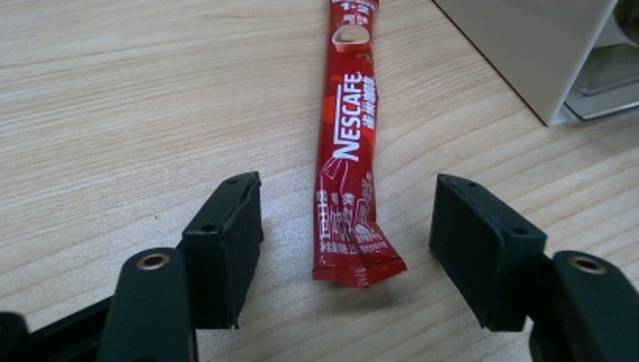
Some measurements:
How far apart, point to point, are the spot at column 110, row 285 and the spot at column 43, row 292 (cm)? Measured in 3D, the distance from the spot at column 110, row 285 to the spot at column 43, row 292 is 1.9 cm.
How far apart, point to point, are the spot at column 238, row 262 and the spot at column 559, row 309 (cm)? Measured in 3D, the distance from the spot at column 238, row 262 to the spot at column 559, row 309 is 6.0 cm.
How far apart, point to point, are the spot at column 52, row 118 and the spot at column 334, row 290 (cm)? Measured in 3D, the distance from the spot at column 52, row 118 to the spot at column 334, row 290 is 12.5 cm.
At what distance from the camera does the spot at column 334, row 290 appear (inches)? Looking through the camera, the spot at column 334, row 290 is about 4.0 in away.
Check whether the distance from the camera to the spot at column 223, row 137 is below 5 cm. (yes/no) No.
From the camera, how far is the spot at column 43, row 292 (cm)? The z-distance from the camera to the spot at column 43, row 292 is 9.7 cm.
